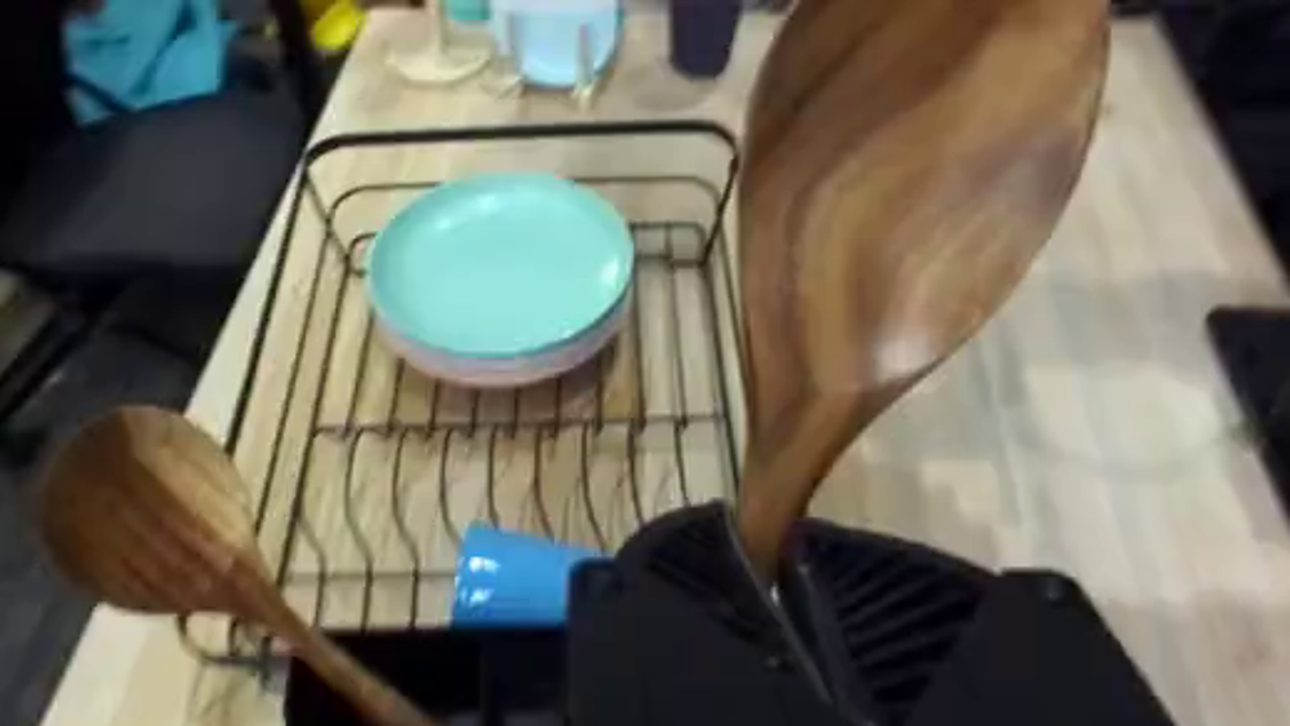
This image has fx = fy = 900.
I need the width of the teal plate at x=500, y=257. Approx. 18cm.
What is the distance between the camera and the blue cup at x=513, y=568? Approx. 43cm.
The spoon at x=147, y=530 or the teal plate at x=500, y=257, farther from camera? The teal plate.
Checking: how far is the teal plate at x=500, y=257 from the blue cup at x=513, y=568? Approx. 27cm.
